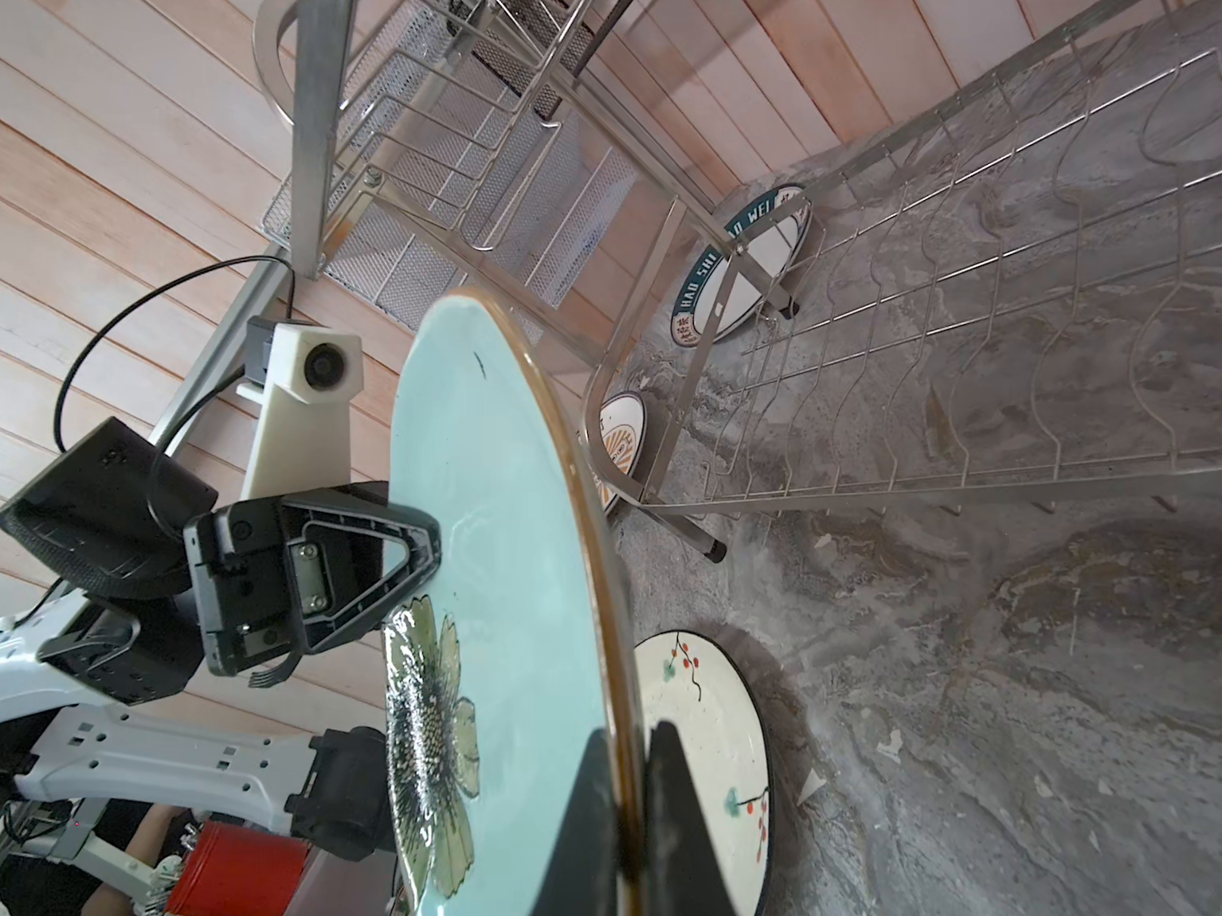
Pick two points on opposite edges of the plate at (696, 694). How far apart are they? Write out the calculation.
Actual size ≈ 15.7 cm
Edges: (658, 634), (769, 857)
Apparent size = √((769 − 658)² + (857 − 634)²) = 249 px
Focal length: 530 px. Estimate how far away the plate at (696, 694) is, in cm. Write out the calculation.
Depth = focal length × actual size ÷ apparent size = 530 × 15.7 ÷ 249 = 33.4 cm
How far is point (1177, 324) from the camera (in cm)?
24.7
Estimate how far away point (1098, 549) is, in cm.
23.1
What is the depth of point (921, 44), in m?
0.460
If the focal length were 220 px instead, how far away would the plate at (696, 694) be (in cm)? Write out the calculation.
Depth = focal length × actual size ÷ apparent size = 220 × 15.7 ÷ 249 = 13.9 cm
